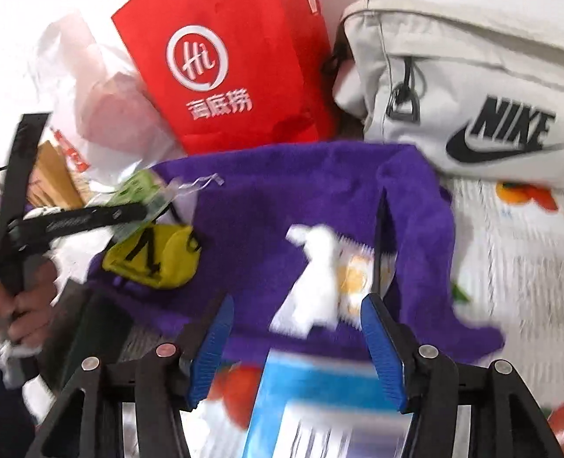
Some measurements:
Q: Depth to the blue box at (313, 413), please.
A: It's roughly 0.103 m from the lens.
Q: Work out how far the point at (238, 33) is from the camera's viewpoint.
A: It's about 0.212 m away.
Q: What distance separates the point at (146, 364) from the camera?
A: Around 0.066 m.
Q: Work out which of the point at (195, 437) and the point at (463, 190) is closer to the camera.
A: The point at (195, 437) is nearer the lens.
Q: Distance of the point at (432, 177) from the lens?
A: The camera is 0.197 m from the point at (432, 177).
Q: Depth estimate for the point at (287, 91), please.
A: Looks like 0.254 m.
